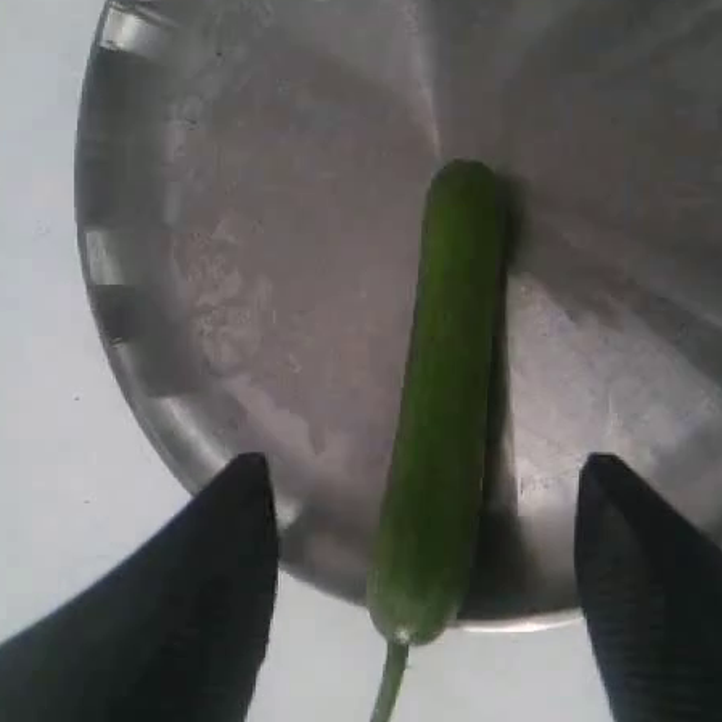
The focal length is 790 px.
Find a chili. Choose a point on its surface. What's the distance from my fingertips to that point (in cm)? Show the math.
Where the fingertips would meet: at (425, 511), depth ~ 12.0 cm
Chili: at (441, 415), depth ~ 20.8 cm
Forward = object depth - fingertip depth = 20.8 - 12.0 = 8.8 cm
Right of the fingertips ~ 0.5 cm
Down from the fingertips ~ -0.2 cm
Distance = sqrt(forward**2 + right**2 + down**2) = sqrt(8.8**2 + 0.5**2 + (-0.2)**2) = 8.8 cm
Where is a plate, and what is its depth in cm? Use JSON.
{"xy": [225, 272], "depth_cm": 26.4}
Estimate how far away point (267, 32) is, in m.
0.257
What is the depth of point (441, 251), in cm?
21.3
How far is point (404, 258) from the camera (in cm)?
23.6
